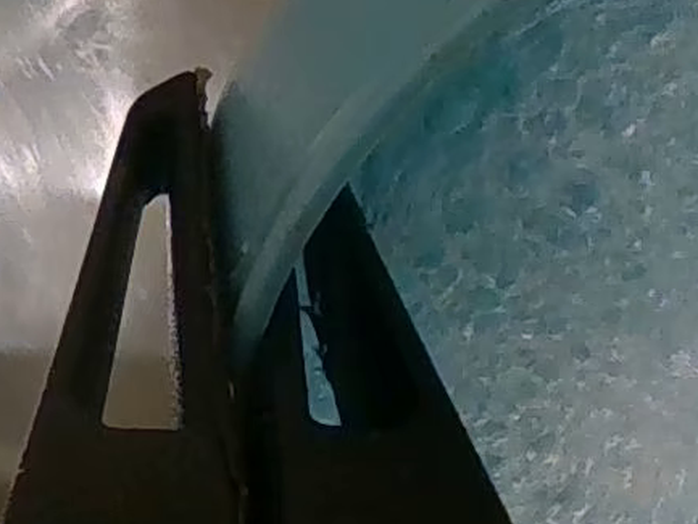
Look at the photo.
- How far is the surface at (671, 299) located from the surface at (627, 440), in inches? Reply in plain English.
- distance from the surface at (671, 299) to the surface at (627, 440) is roughly 0.9 inches
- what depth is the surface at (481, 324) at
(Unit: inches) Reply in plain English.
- The distance from the camera to the surface at (481, 324) is 7.0 inches.
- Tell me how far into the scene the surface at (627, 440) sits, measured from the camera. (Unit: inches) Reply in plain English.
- The surface at (627, 440) has a depth from the camera of 7.3 inches.
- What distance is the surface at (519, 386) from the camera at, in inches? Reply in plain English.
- Measured from the camera, the surface at (519, 386) is 7.2 inches away.
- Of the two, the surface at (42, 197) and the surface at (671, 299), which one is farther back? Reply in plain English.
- Between the surface at (42, 197) and the surface at (671, 299), the greater distance from the camera belongs to the surface at (42, 197).
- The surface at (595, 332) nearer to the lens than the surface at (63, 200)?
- Yes
